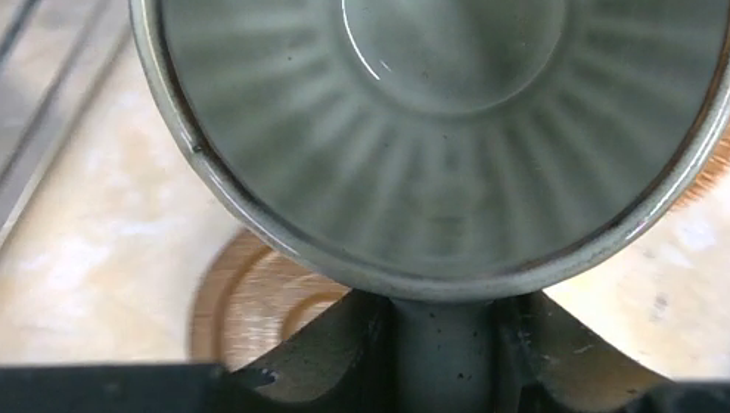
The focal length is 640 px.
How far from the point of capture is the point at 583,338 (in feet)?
0.29

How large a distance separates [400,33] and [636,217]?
0.07 meters

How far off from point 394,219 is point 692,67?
0.06 metres

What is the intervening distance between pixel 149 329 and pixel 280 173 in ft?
0.59

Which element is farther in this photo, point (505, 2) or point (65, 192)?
point (65, 192)

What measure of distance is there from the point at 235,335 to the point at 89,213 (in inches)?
3.10

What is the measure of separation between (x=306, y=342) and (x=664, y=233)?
19.2 cm

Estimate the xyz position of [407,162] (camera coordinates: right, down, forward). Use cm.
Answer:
(0.9, -0.9, 13.4)

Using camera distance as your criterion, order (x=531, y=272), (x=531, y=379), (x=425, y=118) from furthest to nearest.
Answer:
1. (x=425, y=118)
2. (x=531, y=272)
3. (x=531, y=379)

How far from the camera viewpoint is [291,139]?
0.409 feet

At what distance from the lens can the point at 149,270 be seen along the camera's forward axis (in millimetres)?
271

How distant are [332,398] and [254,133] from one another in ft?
0.22

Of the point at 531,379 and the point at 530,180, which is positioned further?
the point at 530,180

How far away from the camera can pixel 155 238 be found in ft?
0.88

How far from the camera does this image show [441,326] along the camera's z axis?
4.40 inches

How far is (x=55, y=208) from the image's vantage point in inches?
10.80

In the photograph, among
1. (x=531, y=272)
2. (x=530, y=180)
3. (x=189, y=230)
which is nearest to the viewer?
(x=531, y=272)

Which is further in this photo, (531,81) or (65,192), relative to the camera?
(65,192)

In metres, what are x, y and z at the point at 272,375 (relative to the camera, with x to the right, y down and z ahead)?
(-0.010, 0.019, 0.076)

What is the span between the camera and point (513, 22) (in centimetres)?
13.9

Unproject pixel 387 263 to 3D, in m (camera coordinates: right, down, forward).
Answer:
(0.004, 0.009, 0.107)

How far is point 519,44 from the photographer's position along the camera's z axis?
0.459ft

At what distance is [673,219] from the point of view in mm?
235
